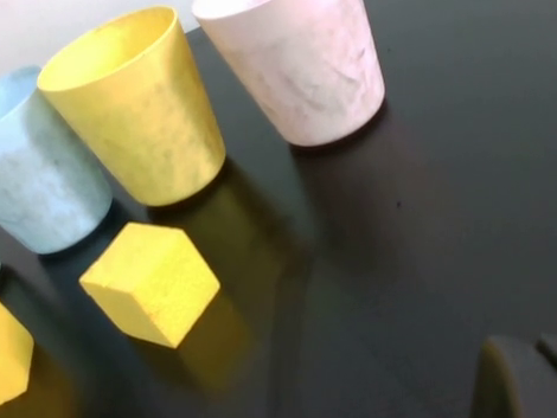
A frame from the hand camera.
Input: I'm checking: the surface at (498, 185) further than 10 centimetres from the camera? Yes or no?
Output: yes
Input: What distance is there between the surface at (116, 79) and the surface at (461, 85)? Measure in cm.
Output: 14.5 centimetres
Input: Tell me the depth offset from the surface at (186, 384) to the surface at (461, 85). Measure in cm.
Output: 6.0 centimetres
